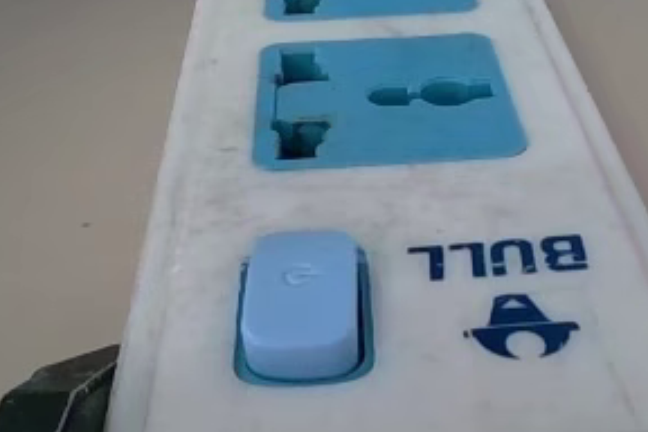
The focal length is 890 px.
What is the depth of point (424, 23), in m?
0.13
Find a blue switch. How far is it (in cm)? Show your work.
Location: (298, 334)
Endpoints: (241, 307), (358, 307)
Apparent size = 358 - 241 = 117 px
Physical size: about 1.0 cm
Distance = focal length * physical size / apparent size = 890 * 1.0 / 117 = 7.6 cm
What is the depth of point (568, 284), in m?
0.08
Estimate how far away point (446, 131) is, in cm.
10.5
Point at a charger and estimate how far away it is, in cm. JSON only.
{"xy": [428, 412], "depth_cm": 7.3}
